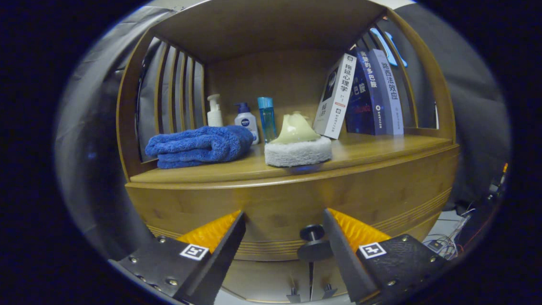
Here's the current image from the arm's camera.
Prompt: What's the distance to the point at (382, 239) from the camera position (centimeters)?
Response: From the lens, the point at (382, 239) is about 6.7 cm away.

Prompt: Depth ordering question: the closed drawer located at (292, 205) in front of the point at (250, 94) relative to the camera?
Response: Yes.

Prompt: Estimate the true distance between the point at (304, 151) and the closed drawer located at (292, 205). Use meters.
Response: The 3D distance between the point at (304, 151) and the closed drawer located at (292, 205) comes to 0.059 m.

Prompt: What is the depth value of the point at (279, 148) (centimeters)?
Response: From where the picture was taken, the point at (279, 148) is about 14.9 cm away.

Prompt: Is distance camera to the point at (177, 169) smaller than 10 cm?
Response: No.

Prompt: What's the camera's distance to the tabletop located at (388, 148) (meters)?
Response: From the lens, the tabletop located at (388, 148) is about 0.150 m away.

